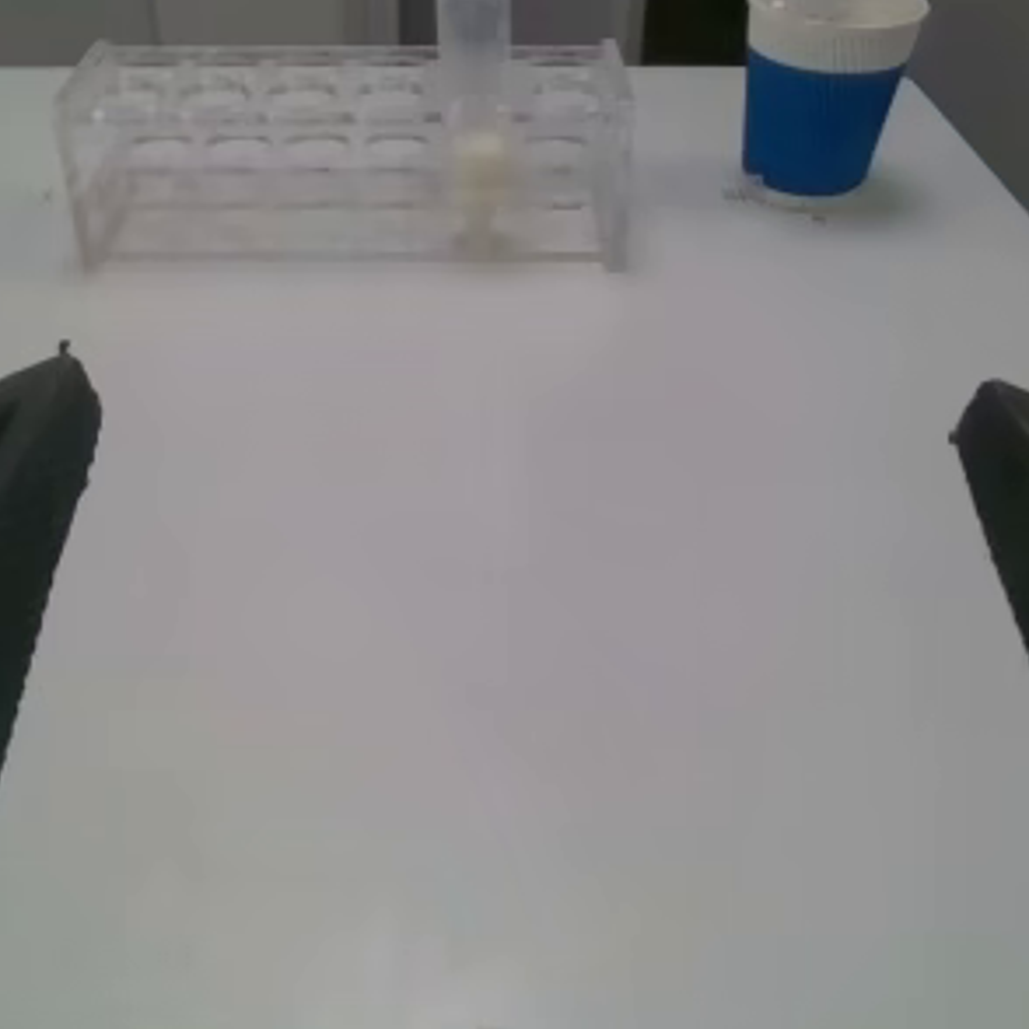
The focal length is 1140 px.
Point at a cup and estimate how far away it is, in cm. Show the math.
Position in the image: (834, 26)
Edges: (751, 47), (889, 97)
Span in the image = √((889 - 751)² + (97 - 47)²) = 147 px
True span ≈ 6.5 cm
Depth = focal length × true span / span in the image = 1140 × 6.5 / 147 = 50.4 cm
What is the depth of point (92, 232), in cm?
49.6
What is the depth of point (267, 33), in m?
1.230
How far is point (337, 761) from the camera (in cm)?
29.9
